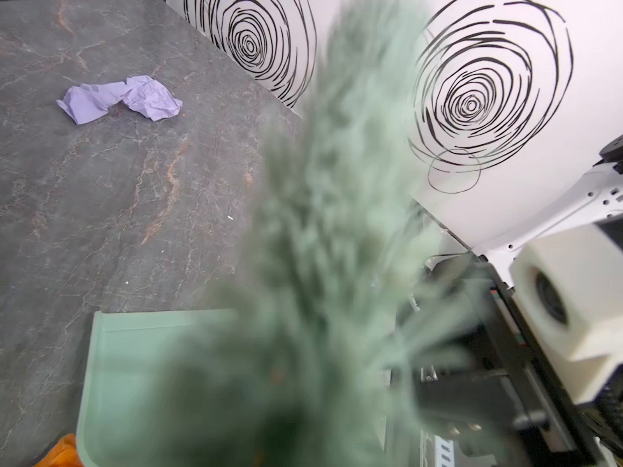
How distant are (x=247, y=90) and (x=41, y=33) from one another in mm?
294

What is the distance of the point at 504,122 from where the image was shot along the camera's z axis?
0.536 m

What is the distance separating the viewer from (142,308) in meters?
0.276

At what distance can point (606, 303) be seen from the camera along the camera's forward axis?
6.7 centimetres

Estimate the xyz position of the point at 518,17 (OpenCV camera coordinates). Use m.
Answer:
(0.361, -0.352, 0.441)

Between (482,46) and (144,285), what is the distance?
2.153ft

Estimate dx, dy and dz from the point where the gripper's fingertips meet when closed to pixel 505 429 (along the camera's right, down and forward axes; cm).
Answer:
(8.2, 2.9, 1.7)

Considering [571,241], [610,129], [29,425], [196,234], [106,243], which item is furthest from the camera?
[610,129]

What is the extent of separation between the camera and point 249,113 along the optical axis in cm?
52.0

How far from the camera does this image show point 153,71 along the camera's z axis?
1.460 ft

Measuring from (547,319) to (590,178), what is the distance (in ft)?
1.374

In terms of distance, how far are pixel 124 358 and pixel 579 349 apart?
1.038ft

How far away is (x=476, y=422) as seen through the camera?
114 mm

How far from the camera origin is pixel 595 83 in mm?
456

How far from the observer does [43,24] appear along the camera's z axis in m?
0.382

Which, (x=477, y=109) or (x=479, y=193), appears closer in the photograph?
(x=477, y=109)

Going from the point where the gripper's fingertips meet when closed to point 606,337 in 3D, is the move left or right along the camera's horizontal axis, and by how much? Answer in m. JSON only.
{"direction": "right", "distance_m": 0.080}

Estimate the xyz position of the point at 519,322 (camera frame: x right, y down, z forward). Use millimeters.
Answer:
(115, 45, 136)

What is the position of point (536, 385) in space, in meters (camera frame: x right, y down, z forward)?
(0.108, 0.068, 0.117)

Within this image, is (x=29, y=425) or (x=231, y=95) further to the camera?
(x=231, y=95)

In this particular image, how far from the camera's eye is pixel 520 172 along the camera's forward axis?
584 mm

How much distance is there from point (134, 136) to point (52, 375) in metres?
0.276

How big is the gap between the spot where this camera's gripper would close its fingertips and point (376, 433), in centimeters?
23.8

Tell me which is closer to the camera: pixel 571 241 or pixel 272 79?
pixel 571 241

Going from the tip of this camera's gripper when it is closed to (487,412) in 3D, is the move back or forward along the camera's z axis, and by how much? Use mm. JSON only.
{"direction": "forward", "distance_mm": 20}

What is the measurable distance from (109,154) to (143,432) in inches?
11.57

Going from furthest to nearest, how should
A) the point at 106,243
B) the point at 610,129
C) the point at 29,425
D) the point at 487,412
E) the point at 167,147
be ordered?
the point at 610,129
the point at 167,147
the point at 106,243
the point at 29,425
the point at 487,412
